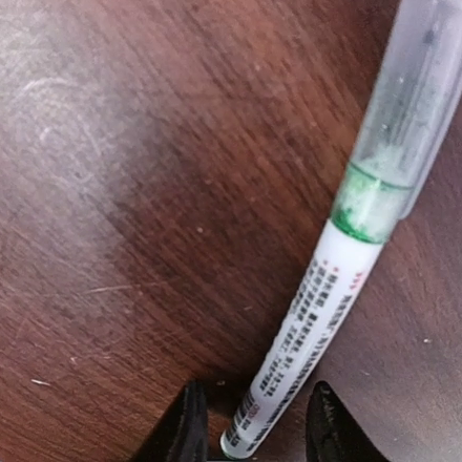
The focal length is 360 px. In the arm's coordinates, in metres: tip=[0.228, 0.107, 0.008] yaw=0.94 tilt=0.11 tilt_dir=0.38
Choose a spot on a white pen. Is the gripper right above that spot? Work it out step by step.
White pen: pixel (433, 44)
Going straight down, the gripper lands at: (256, 398)
Offset right in the picture ≈ 0.028 m
Offset up in the picture ≈ 0.091 m
Picture right, in the arm's axes = (cos(yaw), sin(yaw)) = (cos(0.94), sin(0.94)) = (0.590, 0.808)
Picture up, in the arm's axes = (-sin(yaw), cos(yaw)) = (-0.808, 0.590)
Move = offset right × picture right + offset up × picture up = 0.028 × (0.590, 0.808) + 0.091 × (-0.808, 0.590) = (-0.057, 0.076) m
New position = tip + move = (0.228, 0.107) + (-0.057, 0.076) = (0.171, 0.183) m
Length of the move = √((-0.057)² + 0.076²) = 0.095 m
Lined up (within 0.02 m)? 0.095 ≥ 0.02, so no
